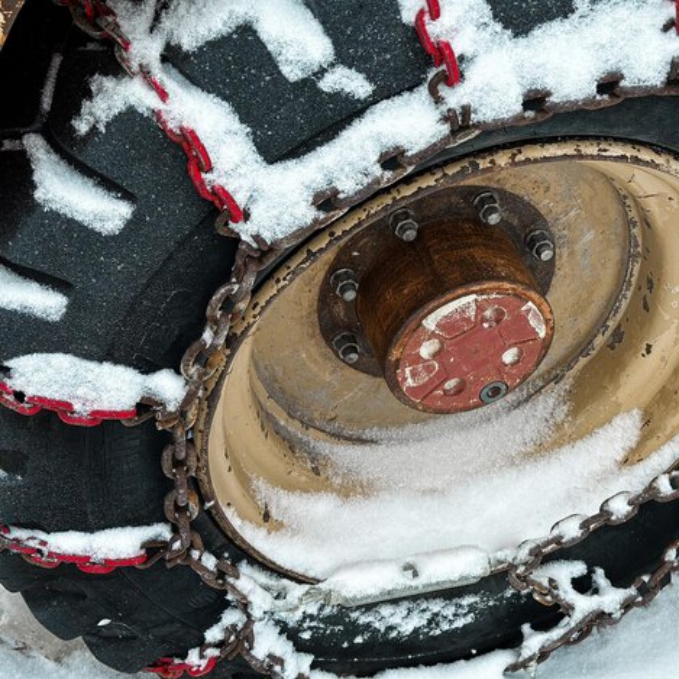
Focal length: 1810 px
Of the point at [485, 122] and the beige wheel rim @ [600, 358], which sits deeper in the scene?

My answer is the beige wheel rim @ [600, 358].

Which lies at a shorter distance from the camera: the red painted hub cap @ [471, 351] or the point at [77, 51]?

The point at [77, 51] is closer to the camera.

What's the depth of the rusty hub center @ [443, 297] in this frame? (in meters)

Roughly 1.826 meters.

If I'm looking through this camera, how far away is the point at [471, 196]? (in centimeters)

I'd estimate 191.6 centimeters.

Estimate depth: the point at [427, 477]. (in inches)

84.5 inches or so.

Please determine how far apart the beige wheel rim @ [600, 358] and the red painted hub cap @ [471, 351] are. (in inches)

~12.4 inches

